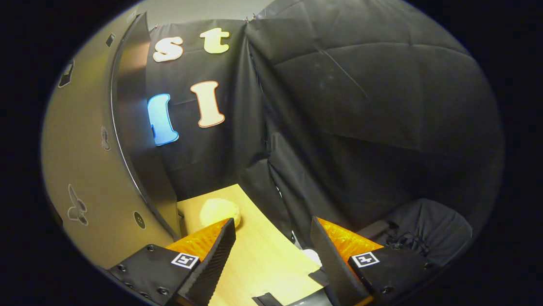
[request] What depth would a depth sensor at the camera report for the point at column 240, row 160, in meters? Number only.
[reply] 1.006
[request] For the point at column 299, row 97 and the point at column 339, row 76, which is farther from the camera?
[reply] point at column 299, row 97
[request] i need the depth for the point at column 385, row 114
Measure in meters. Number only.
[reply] 0.356
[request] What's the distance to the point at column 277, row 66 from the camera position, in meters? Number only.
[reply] 0.661
